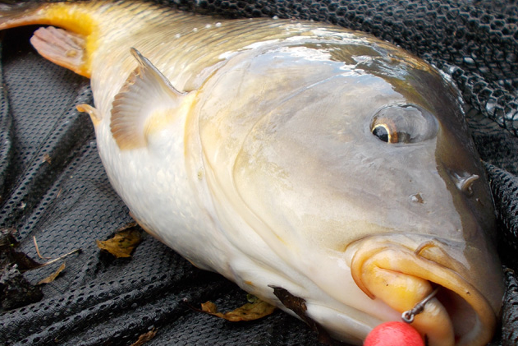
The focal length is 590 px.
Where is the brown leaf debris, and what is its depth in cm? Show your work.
Pixel: (242, 311)
Endpoints: (203, 311), (274, 308)
Size in pixels = √((274 - 203)² + (311 - 308)²) = 71 px
Real size ≈ 2.6 cm
Distance from the camera = focal length · real size / size in pixels = 590 · 2.6 / 71 = 21.6 cm
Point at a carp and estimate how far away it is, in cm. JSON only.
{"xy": [284, 158], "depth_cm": 18.7}
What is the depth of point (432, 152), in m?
0.181
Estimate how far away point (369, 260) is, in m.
0.166
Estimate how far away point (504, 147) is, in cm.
24.1
